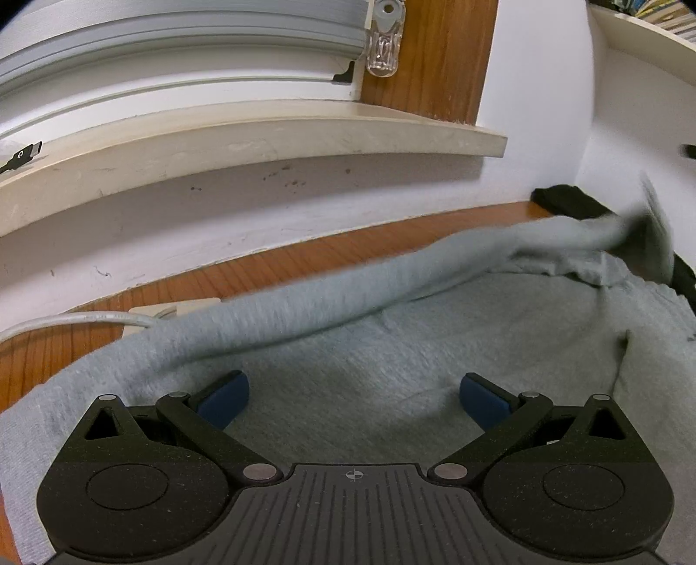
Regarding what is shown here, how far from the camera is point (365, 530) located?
0.044 meters

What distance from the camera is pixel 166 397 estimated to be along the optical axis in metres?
0.089

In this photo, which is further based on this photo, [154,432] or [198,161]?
[198,161]

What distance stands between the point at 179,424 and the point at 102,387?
77mm

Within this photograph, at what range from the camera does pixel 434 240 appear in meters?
0.317

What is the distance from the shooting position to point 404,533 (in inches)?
1.69

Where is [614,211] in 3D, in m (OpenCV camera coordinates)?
(0.670, -0.223, 0.621)

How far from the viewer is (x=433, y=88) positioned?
0.256m

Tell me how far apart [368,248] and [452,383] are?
0.153 m

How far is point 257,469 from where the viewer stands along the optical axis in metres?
0.061

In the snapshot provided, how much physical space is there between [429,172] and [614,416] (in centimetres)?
30.9

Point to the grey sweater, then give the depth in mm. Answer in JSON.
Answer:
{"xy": [392, 361], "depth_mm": 171}

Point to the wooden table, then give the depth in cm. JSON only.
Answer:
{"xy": [283, 265], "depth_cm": 24.5}

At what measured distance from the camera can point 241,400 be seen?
0.127 metres

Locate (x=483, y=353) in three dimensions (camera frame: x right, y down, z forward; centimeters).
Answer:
(7.7, 3.3, 18.2)

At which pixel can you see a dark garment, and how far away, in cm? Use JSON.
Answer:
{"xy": [561, 200], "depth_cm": 50.9}

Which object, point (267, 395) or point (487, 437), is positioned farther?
point (267, 395)

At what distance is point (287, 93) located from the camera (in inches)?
10.75

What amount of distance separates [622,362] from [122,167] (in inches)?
13.35

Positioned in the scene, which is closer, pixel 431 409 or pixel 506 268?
pixel 431 409
